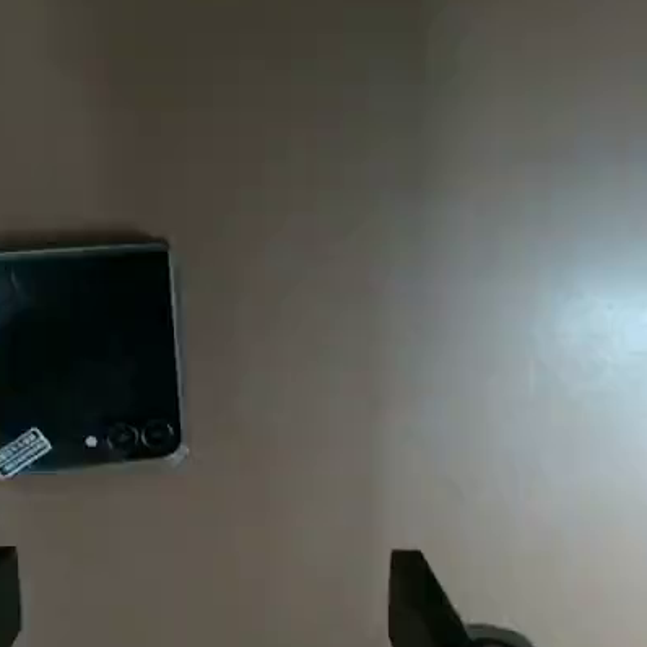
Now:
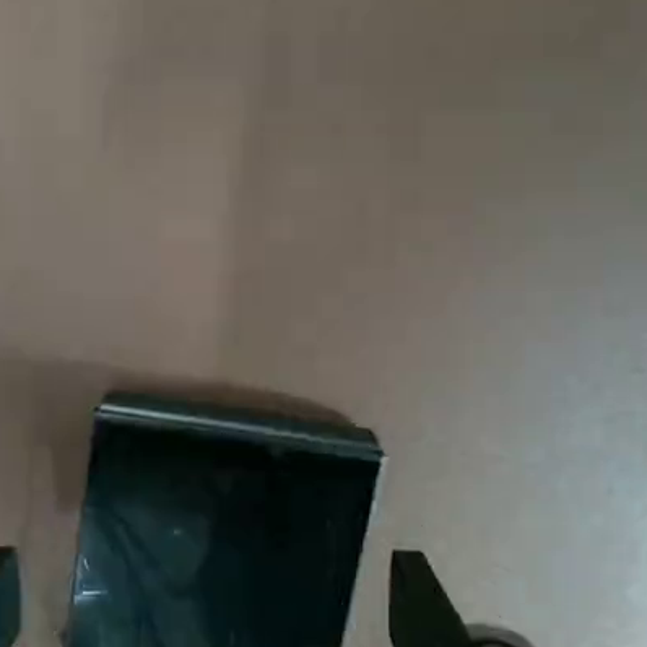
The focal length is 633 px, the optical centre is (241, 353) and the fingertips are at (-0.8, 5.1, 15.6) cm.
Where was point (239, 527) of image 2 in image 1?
[85, 317]
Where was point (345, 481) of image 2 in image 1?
[147, 269]
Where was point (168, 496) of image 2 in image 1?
[31, 304]
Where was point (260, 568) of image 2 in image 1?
[108, 342]
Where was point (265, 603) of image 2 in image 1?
[118, 367]
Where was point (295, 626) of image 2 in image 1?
[141, 377]
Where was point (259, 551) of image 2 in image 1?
[104, 331]
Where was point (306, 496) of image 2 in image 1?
[124, 285]
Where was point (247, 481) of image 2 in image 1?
[83, 283]
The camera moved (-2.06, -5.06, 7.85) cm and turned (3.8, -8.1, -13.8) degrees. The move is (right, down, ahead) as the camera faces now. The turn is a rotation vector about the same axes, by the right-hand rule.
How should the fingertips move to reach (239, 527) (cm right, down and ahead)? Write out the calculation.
Match in image 1: (85, 317)
Lens distortion: small
With the camera's turn undone = (85, 317) rotated by (-3.8, 8.1, 13.8) degrees = (185, 334)
Shift in y = 334 − 527 = -193 px
Pixels from centre = 334 − 353 = -19 px
Depth = (focal length × move down − pixels from centre × move ahead) ÷ shift = (633 × (-5.06) − (-19) × 7.85) ÷ (-193) = (-3202.98 − (-149.15)) ÷ (-193) = -3053.83 ÷ (-193) = 15.8 cm
Right of the camera = (x − centre x) × depth ÷ focal length = (239 − 241) × 15.8 ÷ 633 = 0.0 cm
Down from the camera = (y − centre y) × depth ÷ focal length = (527 − 353) × 15.8 ÷ 633 = 4.3 cm
Offset = (right, down, depth) − fingertips = (0.0, 4.3, 15.8) − (-0.8, 5.1, 15.6) = (0.8, -0.8, 0.2) cm
Between the fingers? yes
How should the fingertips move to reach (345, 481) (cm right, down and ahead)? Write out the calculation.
Match in image 1: (147, 269)
Lens distortion: small
With the camera's turn undone = (147, 269) rotated by (-3.8, 8.1, 13.8) degrees = (254, 303)
Shift in y = 303 − 481 = -178 px
Pixels from centre = 303 − 353 = -50 px
Depth = (focal length × move down − pixels from centre × move ahead) ÷ shift = (633 × (-5.06) − (-50) × 7.85) ÷ (-178) = (-3202.98 − (-392.5)) ÷ (-178) = -2810.48 ÷ (-178) = 15.8 cm
Right of the camera = (x − centre x) × depth ÷ focal length = (345 − 241) × 15.8 ÷ 633 = 2.6 cm
Down from the camera = (y − centre y) × depth ÷ focal length = (481 − 353) × 15.8 ÷ 633 = 3.2 cm
Offset = (right, down, depth) − fingertips = (2.6, 3.2, 15.8) − (-0.8, 5.1, 15.6) = (3.4, -1.9, 0.2) cm
Between the fingers? maybe
